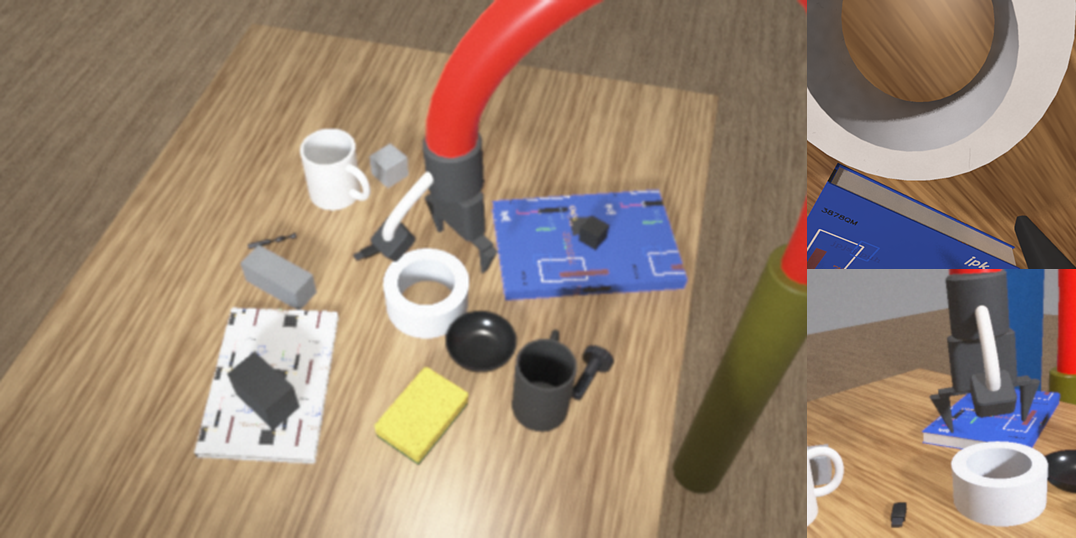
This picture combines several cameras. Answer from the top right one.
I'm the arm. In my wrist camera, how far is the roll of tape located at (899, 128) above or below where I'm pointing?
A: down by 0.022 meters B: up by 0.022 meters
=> B
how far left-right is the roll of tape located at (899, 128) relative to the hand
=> left by 0.004 meters
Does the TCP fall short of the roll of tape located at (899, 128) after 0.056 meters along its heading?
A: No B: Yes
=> A
